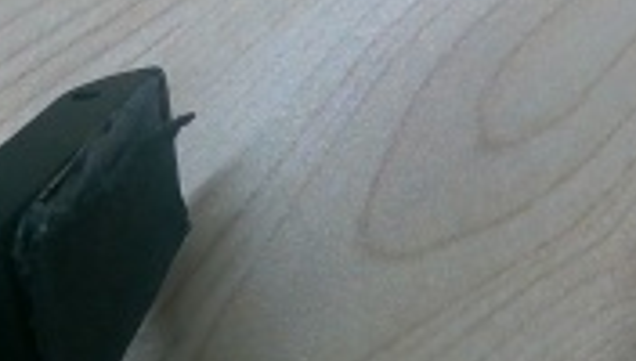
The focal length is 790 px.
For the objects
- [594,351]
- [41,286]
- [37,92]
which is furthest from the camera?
[37,92]

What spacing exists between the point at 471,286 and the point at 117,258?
0.155 feet

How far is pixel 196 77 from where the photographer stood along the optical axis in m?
0.120

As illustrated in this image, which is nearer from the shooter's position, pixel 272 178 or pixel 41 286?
pixel 41 286

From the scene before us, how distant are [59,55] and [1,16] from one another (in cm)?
1.2

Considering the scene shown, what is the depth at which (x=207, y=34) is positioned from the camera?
4.76 inches

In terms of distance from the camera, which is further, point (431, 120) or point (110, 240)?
point (431, 120)

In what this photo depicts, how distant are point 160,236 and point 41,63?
4.4 cm

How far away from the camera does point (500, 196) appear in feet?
0.359

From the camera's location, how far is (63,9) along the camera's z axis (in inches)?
4.91

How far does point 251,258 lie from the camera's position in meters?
0.110

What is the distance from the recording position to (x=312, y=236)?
0.110 metres

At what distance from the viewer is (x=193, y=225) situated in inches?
4.42

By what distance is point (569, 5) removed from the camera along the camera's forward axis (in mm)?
117

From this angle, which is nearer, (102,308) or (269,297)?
(102,308)

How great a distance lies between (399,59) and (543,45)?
22mm

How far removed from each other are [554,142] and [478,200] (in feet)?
0.047

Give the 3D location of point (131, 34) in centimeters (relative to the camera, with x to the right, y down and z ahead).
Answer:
(-2.8, -2.2, 12.2)

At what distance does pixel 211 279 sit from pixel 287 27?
0.040m

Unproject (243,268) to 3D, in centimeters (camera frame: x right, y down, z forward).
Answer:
(-1.0, 1.2, 11.0)

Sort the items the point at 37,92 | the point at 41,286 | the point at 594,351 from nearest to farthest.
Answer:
the point at 41,286 < the point at 594,351 < the point at 37,92

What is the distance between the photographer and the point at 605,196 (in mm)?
108

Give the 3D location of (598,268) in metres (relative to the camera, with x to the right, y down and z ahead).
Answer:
(0.039, 0.012, 0.105)
